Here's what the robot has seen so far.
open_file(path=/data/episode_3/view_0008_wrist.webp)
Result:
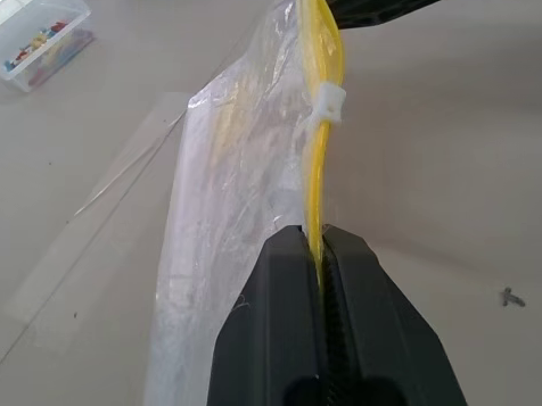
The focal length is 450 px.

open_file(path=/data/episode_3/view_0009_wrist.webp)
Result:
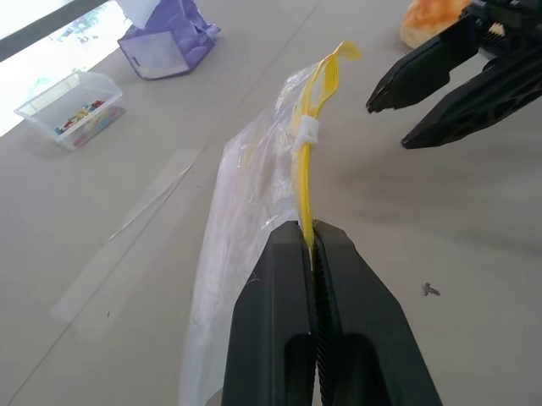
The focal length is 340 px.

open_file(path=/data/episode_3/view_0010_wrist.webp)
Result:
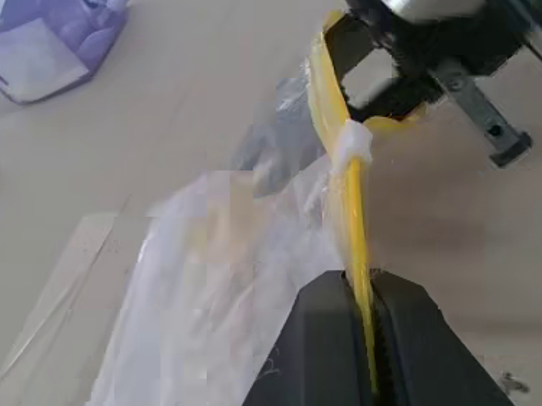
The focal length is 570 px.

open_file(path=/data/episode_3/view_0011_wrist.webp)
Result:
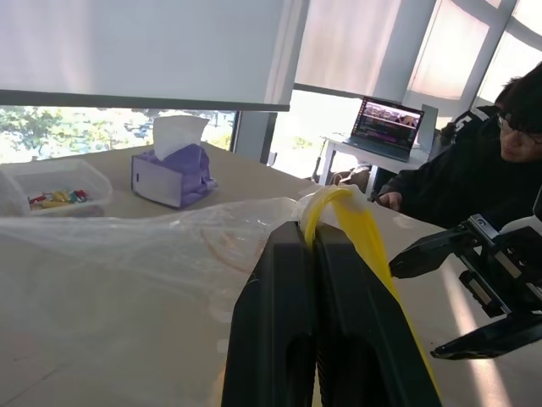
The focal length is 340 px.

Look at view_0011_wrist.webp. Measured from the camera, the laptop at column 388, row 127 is 62 in away.
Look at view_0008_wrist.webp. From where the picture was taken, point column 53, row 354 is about 8 in away.
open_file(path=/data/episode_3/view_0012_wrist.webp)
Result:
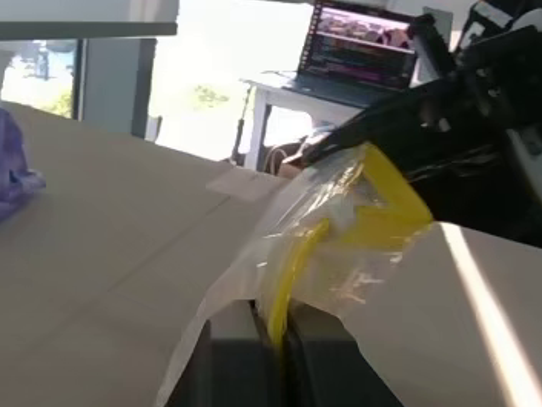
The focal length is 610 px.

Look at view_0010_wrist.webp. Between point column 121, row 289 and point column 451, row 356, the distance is 9 in.
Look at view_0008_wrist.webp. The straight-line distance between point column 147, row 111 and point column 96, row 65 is 5 in.
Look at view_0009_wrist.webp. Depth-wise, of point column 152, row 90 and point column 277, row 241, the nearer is point column 277, row 241.
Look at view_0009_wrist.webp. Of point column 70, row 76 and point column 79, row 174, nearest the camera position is point column 79, row 174.
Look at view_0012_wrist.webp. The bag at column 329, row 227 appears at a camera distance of 4 in.
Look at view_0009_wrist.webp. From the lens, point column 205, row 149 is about 12 in away.
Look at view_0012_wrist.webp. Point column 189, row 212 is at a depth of 22 in.
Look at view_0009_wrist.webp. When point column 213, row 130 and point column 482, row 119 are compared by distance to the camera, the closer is point column 482, row 119.
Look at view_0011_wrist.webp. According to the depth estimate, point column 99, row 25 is 30 in from the camera.
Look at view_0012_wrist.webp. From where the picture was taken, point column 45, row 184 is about 21 in away.
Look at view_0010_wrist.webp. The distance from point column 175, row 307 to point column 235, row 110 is 5 in.
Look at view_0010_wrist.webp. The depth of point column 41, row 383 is 10 in.
